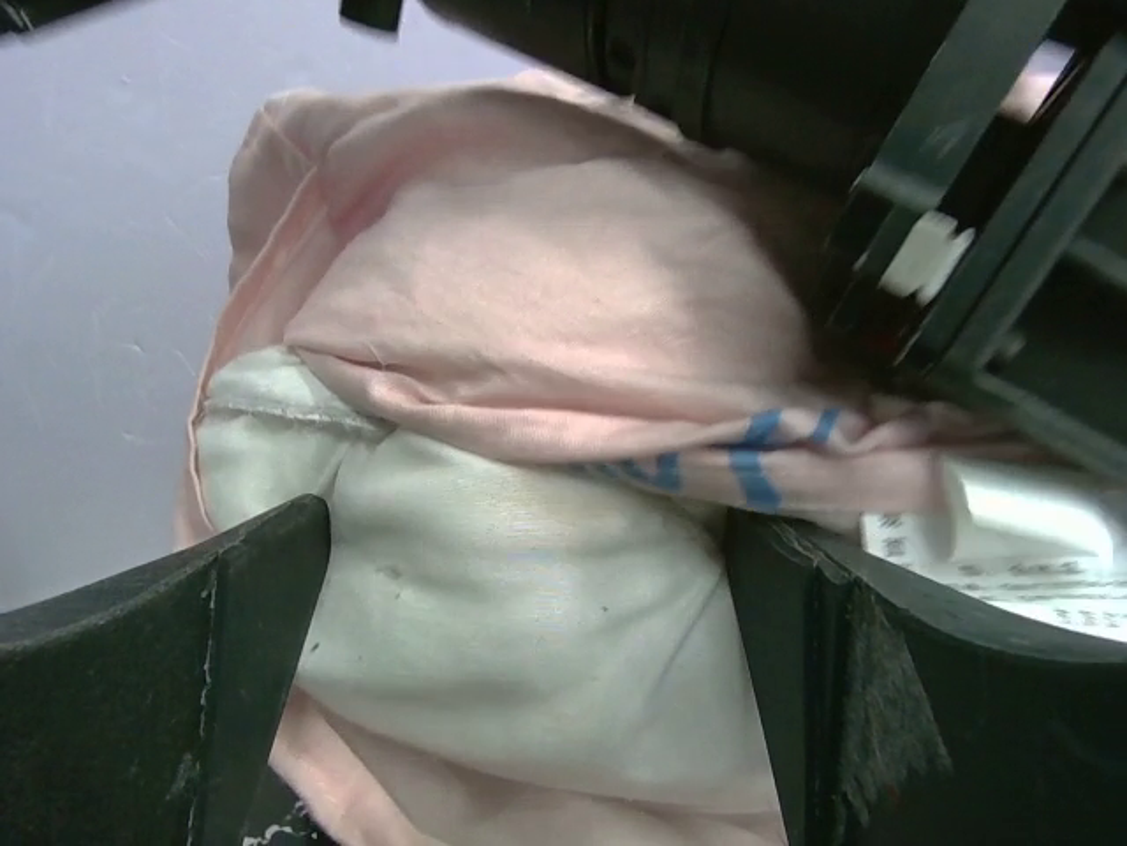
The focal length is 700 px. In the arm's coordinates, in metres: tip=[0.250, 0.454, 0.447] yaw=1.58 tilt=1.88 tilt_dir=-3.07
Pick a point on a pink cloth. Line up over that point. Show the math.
Pink cloth: pixel (511, 268)
Spot straight below the gripper: (527, 507)
Error right in the image ≈ -0.012 m
Error up in the image ≈ 0.009 m
Image right, in the arm's axes = (cos(yaw), sin(yaw)) = (cos(1.58), sin(1.58)) = (-0.009, 1.000)
Image up, in the arm's axes = (-sin(yaw), cos(yaw)) = (-1.000, -0.009)
Move = error right * image right + error up * image up = -0.012 * (-0.009, 1.000) + 0.009 * (-1.000, -0.009) = (-0.009, -0.012) m
Target = tip + move = (0.250, 0.454) + (-0.009, -0.012) = (0.241, 0.442) m
Distance to move = sqrt((-0.009)^2 + (-0.012)^2) = 0.015 m
Lined up before the move (within 0.02 m)? 0.015 < 0.02, so yes
